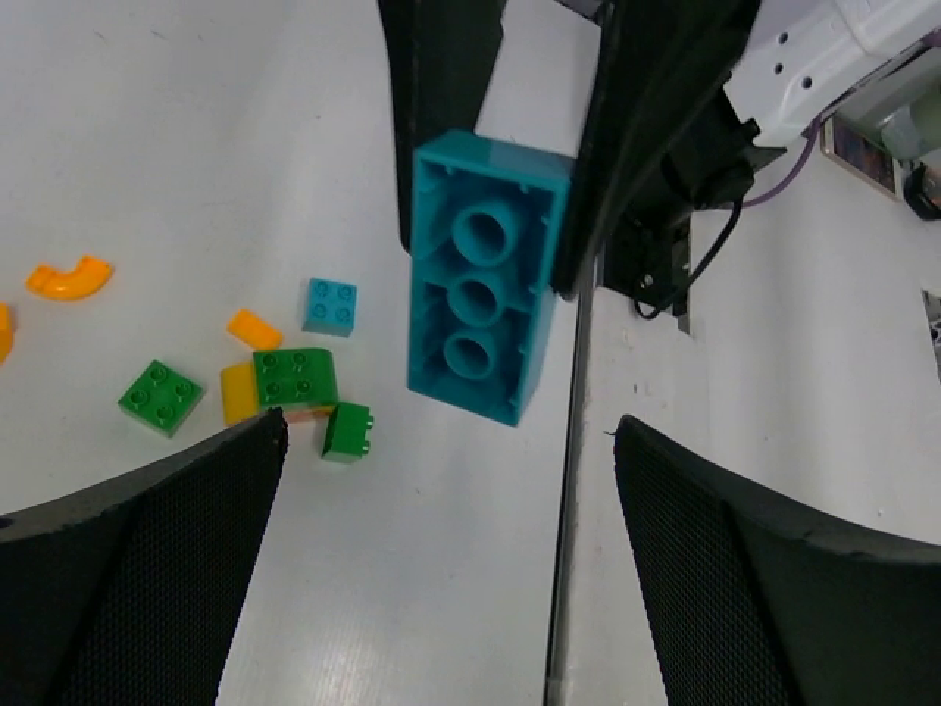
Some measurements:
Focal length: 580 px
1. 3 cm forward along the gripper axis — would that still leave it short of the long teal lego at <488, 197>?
No
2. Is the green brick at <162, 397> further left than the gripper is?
Yes
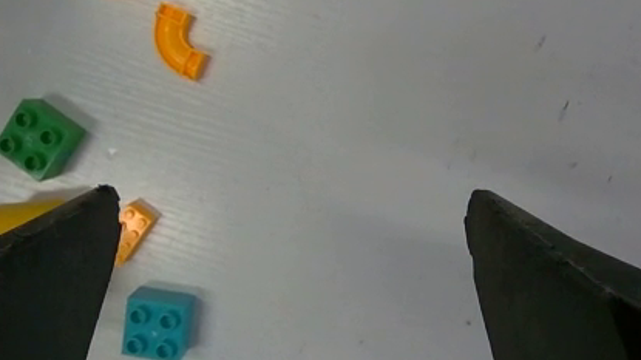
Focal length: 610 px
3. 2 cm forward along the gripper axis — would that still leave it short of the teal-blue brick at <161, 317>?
Yes
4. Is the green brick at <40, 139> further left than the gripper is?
Yes
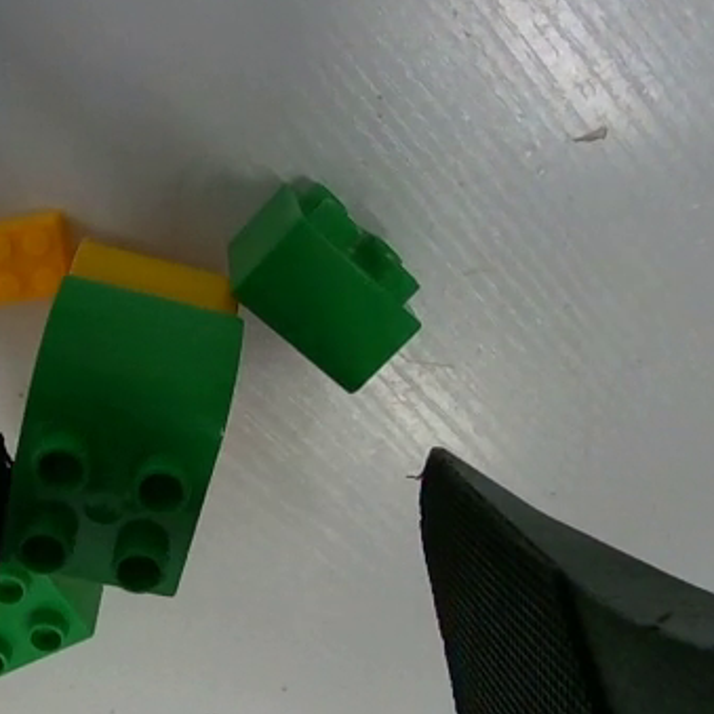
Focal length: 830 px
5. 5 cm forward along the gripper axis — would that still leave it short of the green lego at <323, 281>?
No
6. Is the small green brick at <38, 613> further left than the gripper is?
Yes
